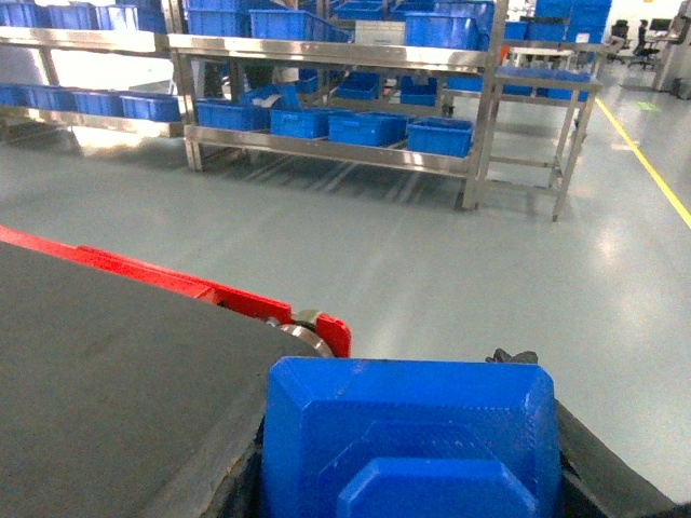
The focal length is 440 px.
Compare the depth of the point at (417, 23) and the point at (80, 316); which is closer to the camera?
the point at (80, 316)
Can you tell me which is farther away, the point at (122, 291) or the point at (459, 451)?
the point at (122, 291)
Tell me how far it is between the point at (80, 316) and the point at (459, 451).
about 0.496 m
